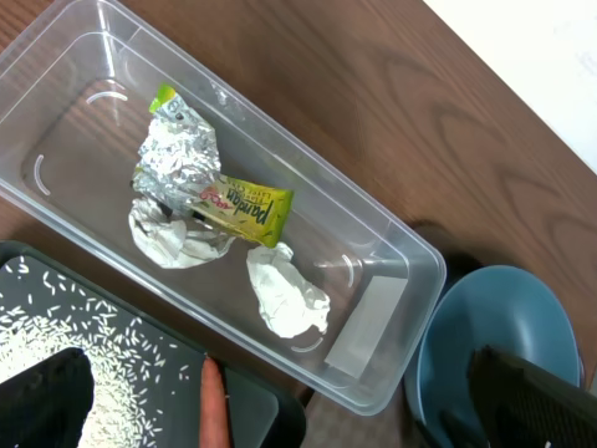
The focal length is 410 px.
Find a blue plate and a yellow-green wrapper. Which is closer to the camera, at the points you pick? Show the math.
Blue plate: at (500, 311), depth ~ 43.3 cm
Yellow-green wrapper: at (248, 207), depth ~ 32.2 cm
Comparison: 32.2 < 43.3
Answer: yellow-green wrapper
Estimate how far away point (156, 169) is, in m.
0.312
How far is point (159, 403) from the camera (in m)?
0.320
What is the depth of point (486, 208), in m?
0.457
